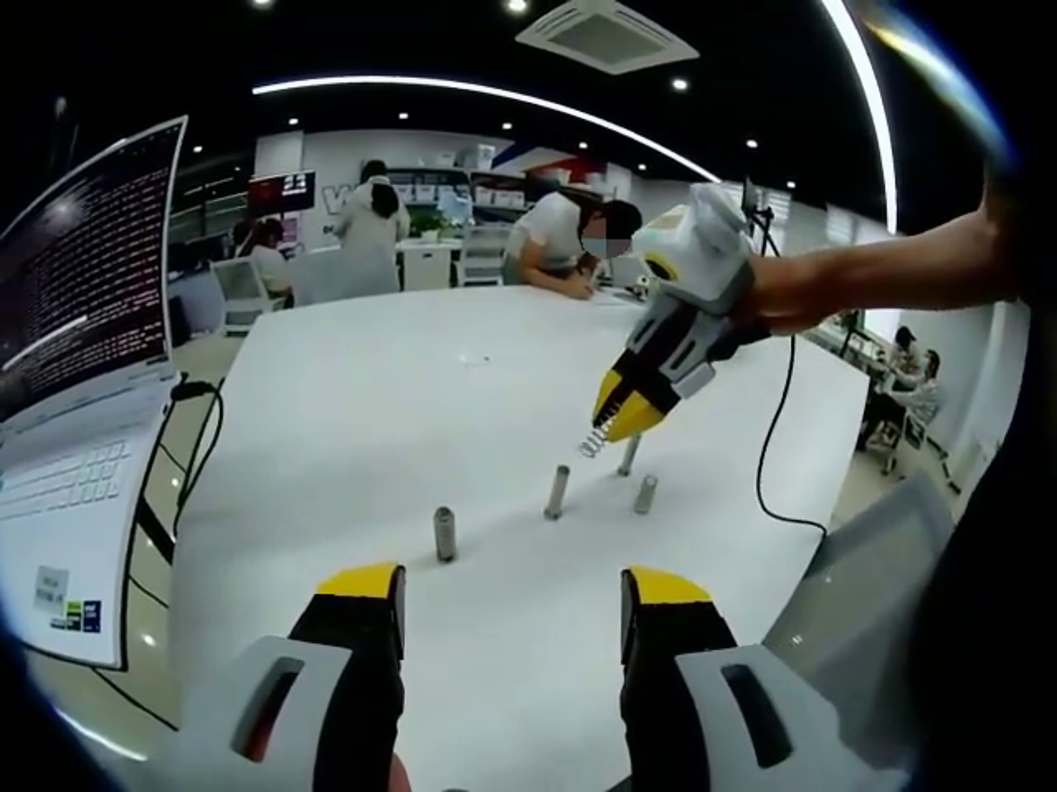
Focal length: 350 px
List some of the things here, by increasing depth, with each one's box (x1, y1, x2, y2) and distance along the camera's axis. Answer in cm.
metal cylinder: [434, 507, 456, 563], 24.0 cm
metal cylinder: [545, 465, 570, 520], 31.5 cm
metal cylinder: [634, 475, 659, 515], 33.9 cm
white chair: [287, 246, 400, 307], 102.4 cm
white chair: [211, 257, 276, 335], 165.5 cm
white chair: [403, 244, 451, 290], 277.3 cm
white chair: [456, 224, 512, 287], 300.6 cm

